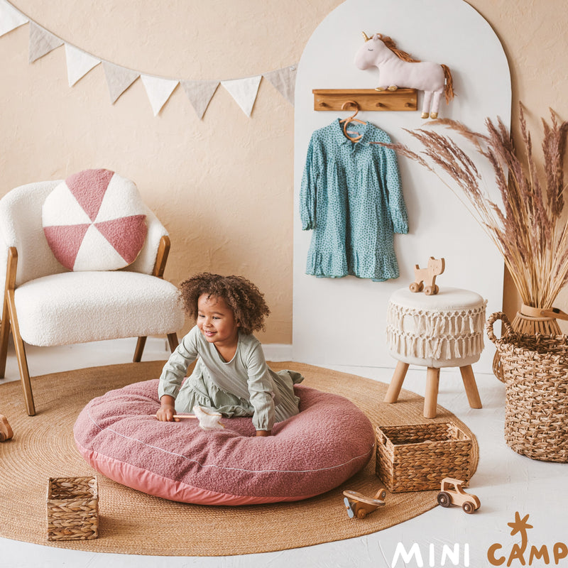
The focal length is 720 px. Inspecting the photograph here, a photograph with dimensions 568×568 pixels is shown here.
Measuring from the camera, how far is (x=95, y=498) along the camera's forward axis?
5.79 ft

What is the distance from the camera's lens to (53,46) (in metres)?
3.22

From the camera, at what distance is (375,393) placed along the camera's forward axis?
2.86 m

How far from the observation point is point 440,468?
2039 millimetres

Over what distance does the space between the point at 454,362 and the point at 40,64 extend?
2.24 meters

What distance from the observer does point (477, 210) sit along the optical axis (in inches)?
119

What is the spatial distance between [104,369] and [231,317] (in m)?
1.16

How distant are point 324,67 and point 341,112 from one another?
20 cm

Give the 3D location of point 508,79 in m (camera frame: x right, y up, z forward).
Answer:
(0.91, 0.83, 2.91)

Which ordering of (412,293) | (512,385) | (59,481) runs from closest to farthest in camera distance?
1. (59,481)
2. (512,385)
3. (412,293)

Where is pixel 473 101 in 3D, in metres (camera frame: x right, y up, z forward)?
(0.78, 0.75, 2.96)

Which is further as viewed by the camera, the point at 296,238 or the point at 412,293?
the point at 296,238

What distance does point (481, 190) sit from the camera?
118 inches

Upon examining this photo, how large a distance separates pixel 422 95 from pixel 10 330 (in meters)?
1.98

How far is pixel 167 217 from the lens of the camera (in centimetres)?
334

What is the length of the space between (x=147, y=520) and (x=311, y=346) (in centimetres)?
150

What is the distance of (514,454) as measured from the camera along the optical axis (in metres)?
2.29

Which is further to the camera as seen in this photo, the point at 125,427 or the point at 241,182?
the point at 241,182

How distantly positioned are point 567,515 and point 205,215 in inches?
79.4

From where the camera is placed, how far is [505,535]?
70.9 inches

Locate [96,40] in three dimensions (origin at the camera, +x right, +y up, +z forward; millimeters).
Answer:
(-840, 1088, 3205)

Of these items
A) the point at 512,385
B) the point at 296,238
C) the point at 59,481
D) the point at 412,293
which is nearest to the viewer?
the point at 59,481
